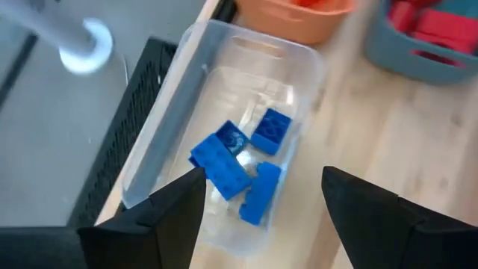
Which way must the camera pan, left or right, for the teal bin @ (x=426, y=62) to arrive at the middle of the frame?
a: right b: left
a: right

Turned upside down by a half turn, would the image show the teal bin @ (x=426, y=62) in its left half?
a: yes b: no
a: yes

